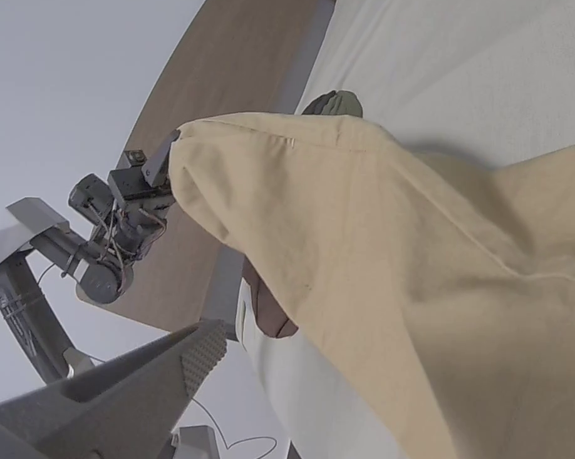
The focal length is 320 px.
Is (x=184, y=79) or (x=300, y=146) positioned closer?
(x=300, y=146)

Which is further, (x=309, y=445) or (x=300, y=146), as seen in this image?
(x=309, y=445)

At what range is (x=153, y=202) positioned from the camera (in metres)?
0.408

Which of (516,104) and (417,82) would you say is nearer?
(516,104)

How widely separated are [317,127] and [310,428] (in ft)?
1.166

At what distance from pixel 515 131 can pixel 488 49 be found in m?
0.103

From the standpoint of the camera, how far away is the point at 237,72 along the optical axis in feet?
3.529

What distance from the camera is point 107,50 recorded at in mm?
1033

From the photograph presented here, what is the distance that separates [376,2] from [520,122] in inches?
23.48

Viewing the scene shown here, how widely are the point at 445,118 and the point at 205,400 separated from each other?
3.621ft

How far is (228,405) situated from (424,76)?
111.0 centimetres

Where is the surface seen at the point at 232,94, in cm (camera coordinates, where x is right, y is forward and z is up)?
(-20.3, 107.2, 45.0)

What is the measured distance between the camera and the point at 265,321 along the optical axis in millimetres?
566

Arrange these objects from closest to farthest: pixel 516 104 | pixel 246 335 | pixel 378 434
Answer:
pixel 516 104, pixel 378 434, pixel 246 335

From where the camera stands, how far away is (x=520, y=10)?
188mm

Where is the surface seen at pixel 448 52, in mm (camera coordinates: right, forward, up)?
(170, 287, 190)

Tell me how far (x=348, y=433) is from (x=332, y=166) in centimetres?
26.4

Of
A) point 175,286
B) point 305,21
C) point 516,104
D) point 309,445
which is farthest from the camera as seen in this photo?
point 305,21

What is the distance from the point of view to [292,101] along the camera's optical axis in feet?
3.694

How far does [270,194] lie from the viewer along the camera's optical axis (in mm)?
267

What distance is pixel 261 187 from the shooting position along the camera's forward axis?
269 millimetres

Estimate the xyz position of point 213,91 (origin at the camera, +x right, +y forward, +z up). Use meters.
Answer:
(-0.267, 1.059, 0.454)

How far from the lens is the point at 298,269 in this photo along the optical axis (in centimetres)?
25.7
